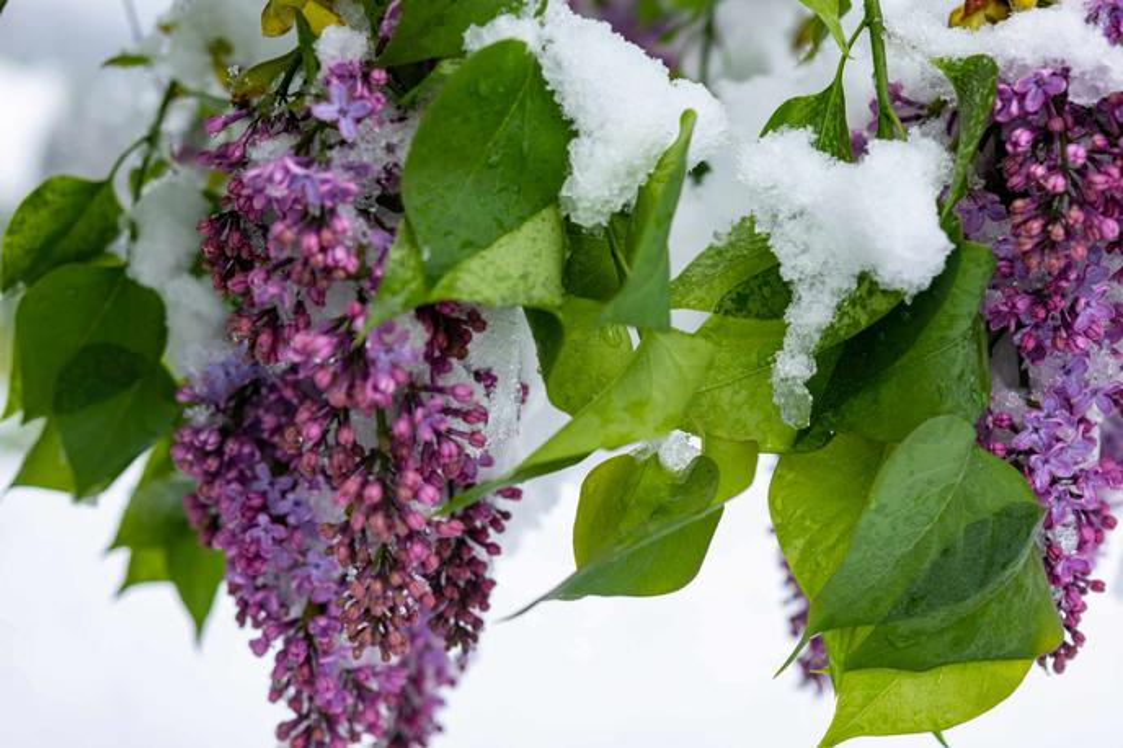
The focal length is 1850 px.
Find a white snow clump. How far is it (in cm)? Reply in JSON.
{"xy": [843, 234], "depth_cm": 47.3}
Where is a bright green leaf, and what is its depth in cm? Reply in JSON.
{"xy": [617, 409], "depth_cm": 42.9}
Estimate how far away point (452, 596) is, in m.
0.558
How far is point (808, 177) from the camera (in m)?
0.482
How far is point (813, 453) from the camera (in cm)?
50.0
